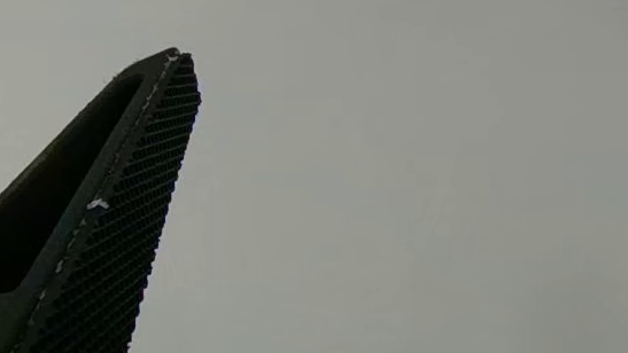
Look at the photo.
What is the distance between the camera and the surface at (x=431, y=170)?

299mm

What's the depth to the surface at (x=172, y=4)?

391mm

If you measured from the camera, would the surface at (x=21, y=216) or the surface at (x=576, y=204) be closer?

The surface at (x=21, y=216)

Give me the range from the camera to the surface at (x=183, y=304).

261mm

What's the camera depth reading for the surface at (x=243, y=87)?

340mm

